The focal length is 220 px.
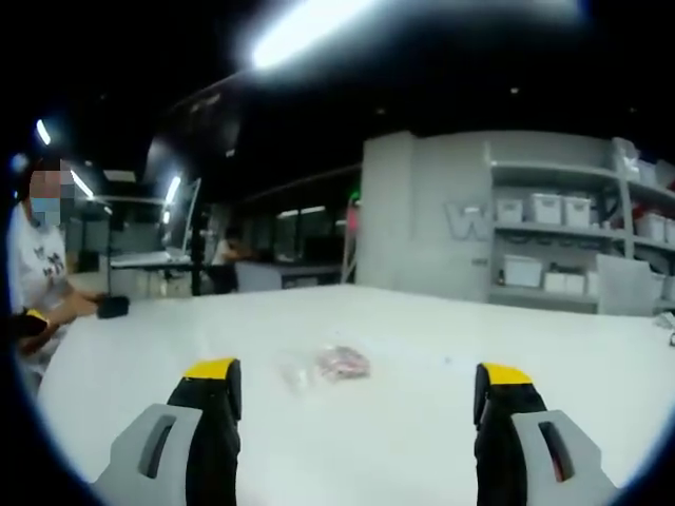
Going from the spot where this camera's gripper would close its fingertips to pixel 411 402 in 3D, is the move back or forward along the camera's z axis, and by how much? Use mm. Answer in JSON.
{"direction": "forward", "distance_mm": 99}

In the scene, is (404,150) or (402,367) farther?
(404,150)

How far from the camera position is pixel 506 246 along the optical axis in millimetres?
2036

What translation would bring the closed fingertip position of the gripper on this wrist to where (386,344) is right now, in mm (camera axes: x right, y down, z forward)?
(60, 104, 289)

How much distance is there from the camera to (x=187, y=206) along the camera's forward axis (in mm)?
544

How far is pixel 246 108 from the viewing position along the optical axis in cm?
49.6

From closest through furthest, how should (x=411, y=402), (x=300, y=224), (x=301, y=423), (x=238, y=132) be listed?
1. (x=301, y=423)
2. (x=411, y=402)
3. (x=238, y=132)
4. (x=300, y=224)

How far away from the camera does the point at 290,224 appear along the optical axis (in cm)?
388.8

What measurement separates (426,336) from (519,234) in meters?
2.234

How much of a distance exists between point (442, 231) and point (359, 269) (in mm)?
1139

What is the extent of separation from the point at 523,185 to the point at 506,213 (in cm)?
57.3

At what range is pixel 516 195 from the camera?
1.902 meters

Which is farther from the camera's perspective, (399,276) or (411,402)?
(399,276)

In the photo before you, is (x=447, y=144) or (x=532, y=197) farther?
(x=447, y=144)

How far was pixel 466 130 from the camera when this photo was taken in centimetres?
225.0

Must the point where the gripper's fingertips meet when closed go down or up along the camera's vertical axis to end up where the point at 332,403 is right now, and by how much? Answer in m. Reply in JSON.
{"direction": "down", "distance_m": 0.107}

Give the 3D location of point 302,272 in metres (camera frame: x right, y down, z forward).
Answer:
(-0.513, 0.106, 2.376)

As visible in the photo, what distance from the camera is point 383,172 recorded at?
8.938ft

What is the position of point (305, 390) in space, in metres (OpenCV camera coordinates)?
(-0.056, 0.159, 0.244)

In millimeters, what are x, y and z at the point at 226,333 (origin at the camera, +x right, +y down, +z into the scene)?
(-246, 141, 383)

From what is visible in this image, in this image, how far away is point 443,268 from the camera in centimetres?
241.7

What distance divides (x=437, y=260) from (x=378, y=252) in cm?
72.2

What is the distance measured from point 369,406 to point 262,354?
0.645 ft

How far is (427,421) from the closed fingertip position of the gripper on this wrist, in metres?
0.149

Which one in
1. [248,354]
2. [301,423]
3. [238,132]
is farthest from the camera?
[238,132]

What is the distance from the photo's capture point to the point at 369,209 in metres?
2.828

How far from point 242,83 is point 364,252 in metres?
2.456
